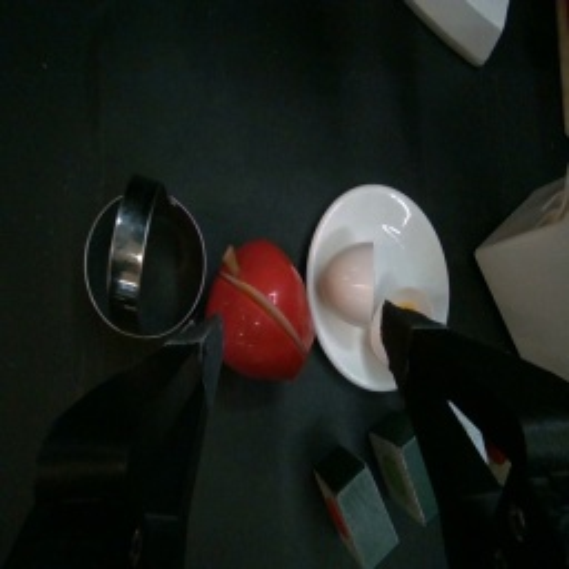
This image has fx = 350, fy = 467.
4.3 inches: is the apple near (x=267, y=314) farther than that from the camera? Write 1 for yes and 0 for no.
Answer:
1
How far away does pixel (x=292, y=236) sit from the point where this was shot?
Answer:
8.9 inches.
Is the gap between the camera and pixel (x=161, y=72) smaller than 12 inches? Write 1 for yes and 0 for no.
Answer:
1
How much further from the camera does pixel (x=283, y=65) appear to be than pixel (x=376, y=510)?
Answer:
2.4 inches.
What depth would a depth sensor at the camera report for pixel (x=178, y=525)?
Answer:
3.9 inches.
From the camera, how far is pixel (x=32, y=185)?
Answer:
7.8 inches.
